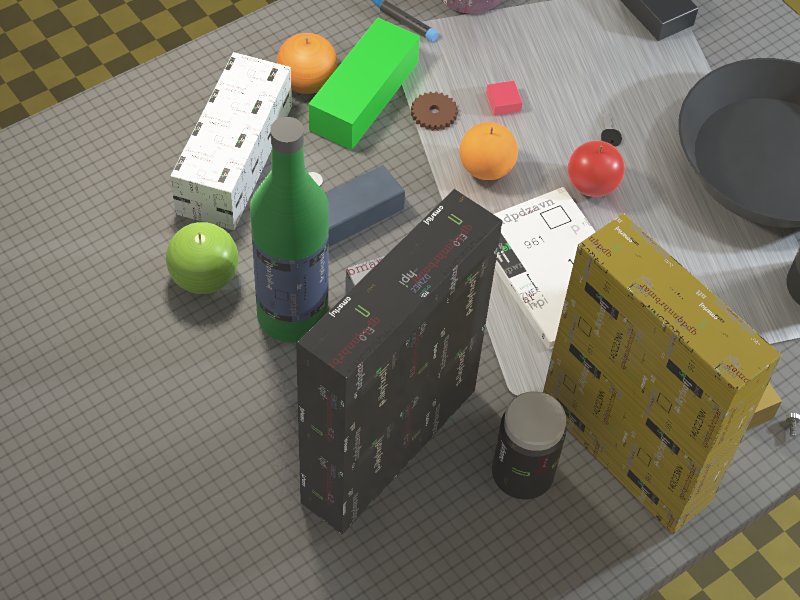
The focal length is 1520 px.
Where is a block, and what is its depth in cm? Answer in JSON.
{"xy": [504, 98], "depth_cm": 177.9}
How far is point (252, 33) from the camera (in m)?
1.85
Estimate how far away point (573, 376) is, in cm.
148.3
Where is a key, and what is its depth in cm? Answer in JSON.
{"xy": [610, 132], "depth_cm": 177.5}
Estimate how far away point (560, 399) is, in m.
1.53
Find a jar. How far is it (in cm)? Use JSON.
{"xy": [529, 445], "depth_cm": 142.1}
